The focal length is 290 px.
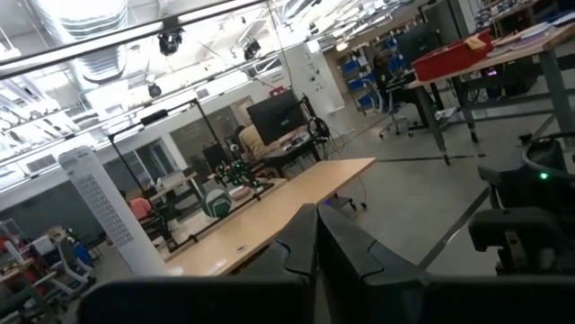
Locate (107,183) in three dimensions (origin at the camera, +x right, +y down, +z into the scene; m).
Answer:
(-0.973, 0.097, 1.538)

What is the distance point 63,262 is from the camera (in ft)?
12.498

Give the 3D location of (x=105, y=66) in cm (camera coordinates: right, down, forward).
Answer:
(-219.6, -117.3, 343.1)

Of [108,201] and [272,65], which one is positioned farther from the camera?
[272,65]

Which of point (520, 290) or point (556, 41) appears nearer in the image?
point (520, 290)

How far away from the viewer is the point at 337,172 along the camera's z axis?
216.4cm

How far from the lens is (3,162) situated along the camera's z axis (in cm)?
396.8

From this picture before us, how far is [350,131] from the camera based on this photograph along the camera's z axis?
5740 millimetres

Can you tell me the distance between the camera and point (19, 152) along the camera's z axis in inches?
158.67

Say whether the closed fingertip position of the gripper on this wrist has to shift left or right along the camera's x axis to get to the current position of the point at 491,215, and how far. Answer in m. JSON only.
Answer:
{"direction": "right", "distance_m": 0.175}

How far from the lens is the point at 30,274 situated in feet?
12.616

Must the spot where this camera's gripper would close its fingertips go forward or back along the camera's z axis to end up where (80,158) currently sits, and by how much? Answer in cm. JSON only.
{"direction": "forward", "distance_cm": 134.6}

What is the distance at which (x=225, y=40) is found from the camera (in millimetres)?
4622

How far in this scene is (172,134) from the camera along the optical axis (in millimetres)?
4221

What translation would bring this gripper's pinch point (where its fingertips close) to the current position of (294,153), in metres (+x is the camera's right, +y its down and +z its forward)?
(0.031, -0.132, 2.800)

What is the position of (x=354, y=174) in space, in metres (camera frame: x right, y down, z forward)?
(0.439, 0.063, 1.990)

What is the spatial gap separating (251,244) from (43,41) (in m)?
2.683

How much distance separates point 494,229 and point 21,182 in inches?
216.35

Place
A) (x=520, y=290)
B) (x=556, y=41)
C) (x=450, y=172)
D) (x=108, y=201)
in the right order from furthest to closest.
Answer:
(x=450, y=172) → (x=556, y=41) → (x=108, y=201) → (x=520, y=290)

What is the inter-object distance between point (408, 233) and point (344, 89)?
3.802 meters

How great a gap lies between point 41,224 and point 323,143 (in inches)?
167.24

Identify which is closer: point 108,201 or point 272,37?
point 108,201

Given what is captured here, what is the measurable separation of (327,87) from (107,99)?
3641 mm

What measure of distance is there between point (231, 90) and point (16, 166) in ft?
10.507

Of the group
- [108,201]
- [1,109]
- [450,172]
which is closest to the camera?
[108,201]

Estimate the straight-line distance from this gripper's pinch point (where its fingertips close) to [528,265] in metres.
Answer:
0.248

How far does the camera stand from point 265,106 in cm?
285.2
